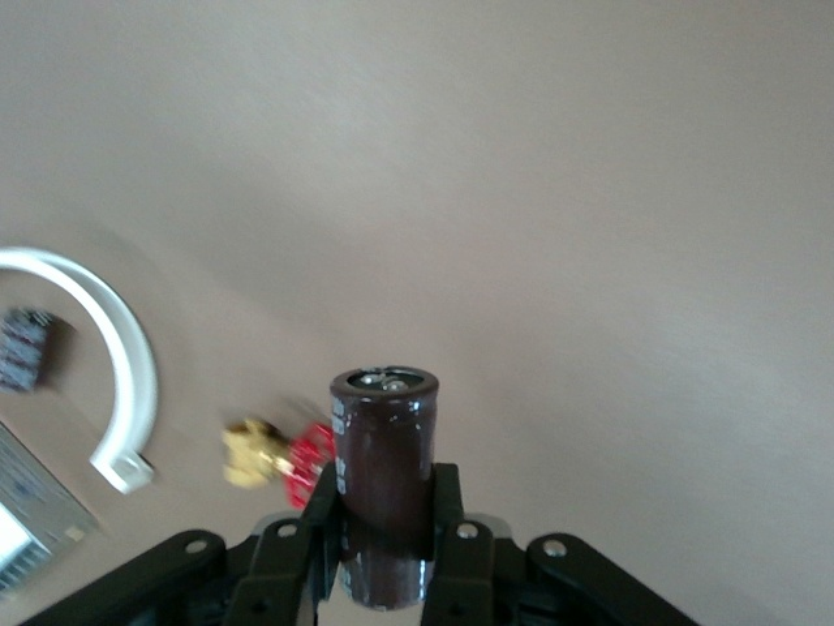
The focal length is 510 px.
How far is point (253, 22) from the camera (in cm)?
28.7
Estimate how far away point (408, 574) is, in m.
0.13
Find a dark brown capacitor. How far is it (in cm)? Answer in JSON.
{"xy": [383, 404], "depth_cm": 12.3}
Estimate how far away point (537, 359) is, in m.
0.30
